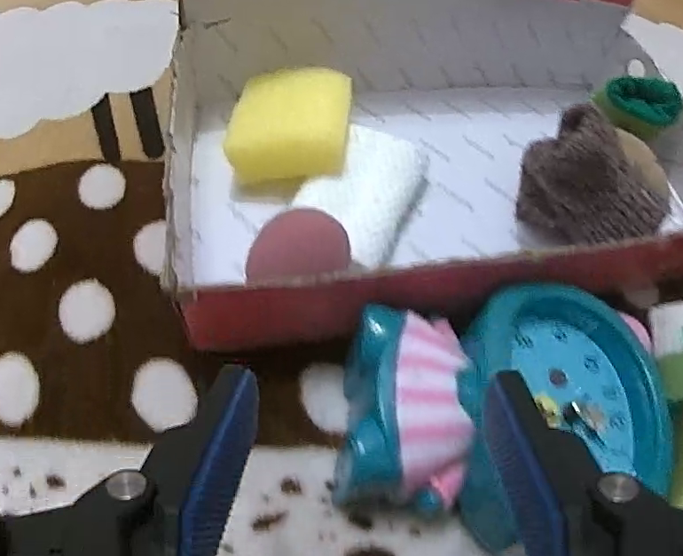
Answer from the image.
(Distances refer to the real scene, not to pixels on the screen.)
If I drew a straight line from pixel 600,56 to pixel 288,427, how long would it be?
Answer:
About 303 mm.
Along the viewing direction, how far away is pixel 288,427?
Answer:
About 199 mm.
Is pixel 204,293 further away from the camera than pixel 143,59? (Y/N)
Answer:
N.
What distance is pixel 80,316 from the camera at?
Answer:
About 211 mm.
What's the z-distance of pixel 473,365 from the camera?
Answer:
About 182 mm.
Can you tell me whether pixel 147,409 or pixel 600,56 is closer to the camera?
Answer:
Pixel 147,409.
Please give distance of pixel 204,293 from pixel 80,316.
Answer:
About 74 mm.
